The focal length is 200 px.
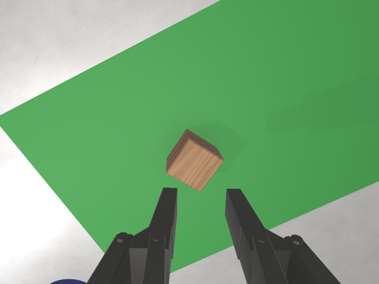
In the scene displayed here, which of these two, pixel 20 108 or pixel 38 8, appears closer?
pixel 38 8

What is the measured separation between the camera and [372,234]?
33.5 cm

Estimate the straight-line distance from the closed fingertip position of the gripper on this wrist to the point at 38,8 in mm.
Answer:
247

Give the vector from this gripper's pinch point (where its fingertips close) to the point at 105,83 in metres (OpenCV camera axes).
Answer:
(-0.104, -0.107, 0.091)

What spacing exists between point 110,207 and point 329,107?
1.052 ft

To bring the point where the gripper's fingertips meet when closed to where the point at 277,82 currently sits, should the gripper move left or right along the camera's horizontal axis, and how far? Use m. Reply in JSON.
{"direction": "right", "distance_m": 0.099}

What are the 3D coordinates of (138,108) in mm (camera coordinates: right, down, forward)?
(-61, -40, 241)

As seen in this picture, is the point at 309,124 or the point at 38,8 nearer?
the point at 38,8

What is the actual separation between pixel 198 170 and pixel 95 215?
0.549ft

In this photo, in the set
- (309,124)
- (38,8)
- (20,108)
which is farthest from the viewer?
(309,124)

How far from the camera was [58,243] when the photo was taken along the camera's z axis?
0.950 ft

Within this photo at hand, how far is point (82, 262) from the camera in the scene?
0.994ft

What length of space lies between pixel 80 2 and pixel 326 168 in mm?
364

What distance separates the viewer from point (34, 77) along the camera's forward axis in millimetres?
222

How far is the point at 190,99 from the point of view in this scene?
0.797 ft

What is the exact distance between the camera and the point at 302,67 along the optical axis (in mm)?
242

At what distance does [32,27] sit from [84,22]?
5.3 cm

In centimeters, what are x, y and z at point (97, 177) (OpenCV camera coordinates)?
(-12.0, 4.7, 26.3)

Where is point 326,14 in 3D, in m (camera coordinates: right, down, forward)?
(0.155, -0.144, 0.227)

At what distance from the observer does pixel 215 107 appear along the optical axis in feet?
0.815

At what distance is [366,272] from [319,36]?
0.415 metres

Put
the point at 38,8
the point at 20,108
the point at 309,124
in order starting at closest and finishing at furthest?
the point at 38,8 → the point at 20,108 → the point at 309,124

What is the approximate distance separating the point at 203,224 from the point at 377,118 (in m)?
0.279

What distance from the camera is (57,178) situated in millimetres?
259

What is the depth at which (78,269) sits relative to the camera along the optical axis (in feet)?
1.005

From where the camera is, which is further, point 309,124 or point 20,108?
point 309,124
